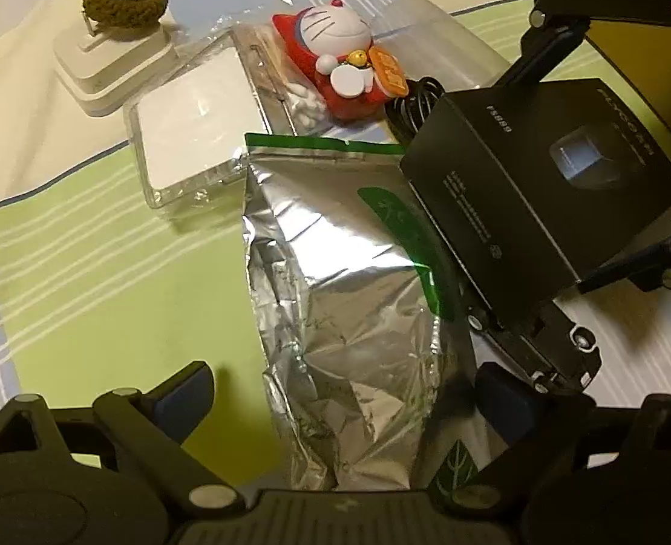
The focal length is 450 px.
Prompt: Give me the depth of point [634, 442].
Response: Approximately 6.6 cm.

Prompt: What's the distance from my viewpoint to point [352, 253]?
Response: Estimated at 15.0 cm.

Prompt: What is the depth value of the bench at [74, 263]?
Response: The camera is 18.6 cm from the bench at [74, 263].

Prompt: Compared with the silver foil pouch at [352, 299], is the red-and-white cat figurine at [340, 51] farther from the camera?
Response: Yes.

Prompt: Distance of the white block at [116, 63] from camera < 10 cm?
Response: No.

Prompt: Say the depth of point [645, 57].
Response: The camera is 22.6 cm from point [645, 57].

